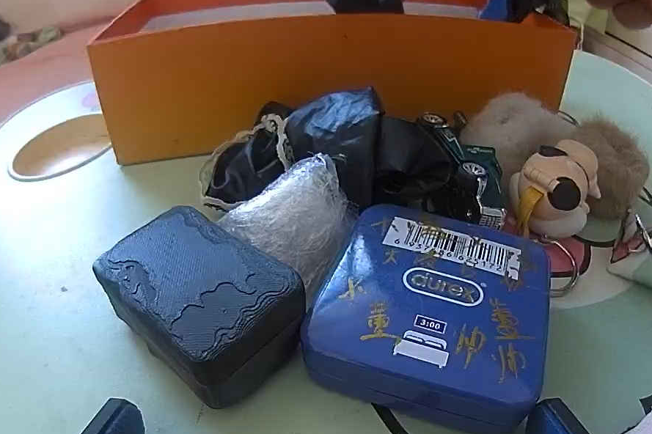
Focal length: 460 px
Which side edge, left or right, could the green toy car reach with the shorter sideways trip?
right
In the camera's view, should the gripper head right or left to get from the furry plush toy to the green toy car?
left
